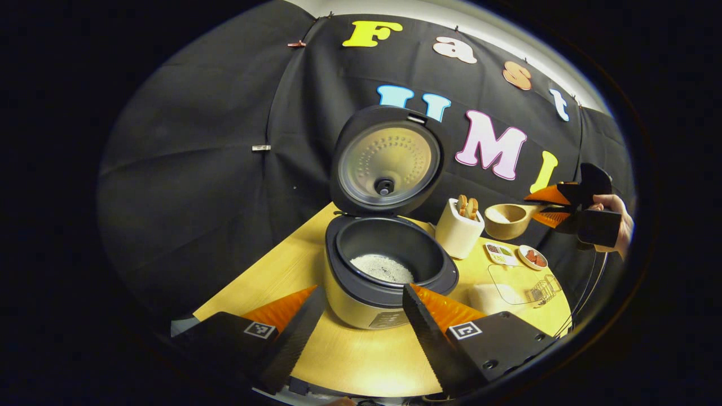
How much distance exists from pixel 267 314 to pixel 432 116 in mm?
849

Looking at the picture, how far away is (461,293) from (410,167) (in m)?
0.404

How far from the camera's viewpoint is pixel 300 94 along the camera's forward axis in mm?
681

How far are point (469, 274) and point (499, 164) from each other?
0.586m

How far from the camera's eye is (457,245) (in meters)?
0.528

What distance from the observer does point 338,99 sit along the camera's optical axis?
2.214 ft

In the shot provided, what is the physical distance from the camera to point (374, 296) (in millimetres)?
214

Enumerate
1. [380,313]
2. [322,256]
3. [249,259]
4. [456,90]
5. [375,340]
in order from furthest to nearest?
[249,259] → [456,90] → [322,256] → [375,340] → [380,313]

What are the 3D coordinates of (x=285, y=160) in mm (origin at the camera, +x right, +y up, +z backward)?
(-393, 264, -805)

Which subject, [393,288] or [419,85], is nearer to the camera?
[393,288]

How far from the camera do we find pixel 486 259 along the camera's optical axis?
0.559 metres

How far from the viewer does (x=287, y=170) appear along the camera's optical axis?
2.725 feet

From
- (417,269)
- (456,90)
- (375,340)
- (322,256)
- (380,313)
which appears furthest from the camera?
(456,90)

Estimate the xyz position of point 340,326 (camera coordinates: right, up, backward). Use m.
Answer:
(-0.047, -0.263, -0.278)

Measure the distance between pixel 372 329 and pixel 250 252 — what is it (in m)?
0.881

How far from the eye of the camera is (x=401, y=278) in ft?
1.199

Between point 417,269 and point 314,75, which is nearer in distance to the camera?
point 417,269

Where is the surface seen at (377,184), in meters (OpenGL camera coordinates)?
(0.027, 0.054, -0.364)

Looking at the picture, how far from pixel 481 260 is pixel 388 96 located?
2.810 feet

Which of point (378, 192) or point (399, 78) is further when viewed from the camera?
point (399, 78)

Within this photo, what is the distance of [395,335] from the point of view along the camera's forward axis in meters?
0.268

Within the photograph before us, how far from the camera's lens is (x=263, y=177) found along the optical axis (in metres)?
0.813

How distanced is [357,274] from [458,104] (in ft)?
2.748
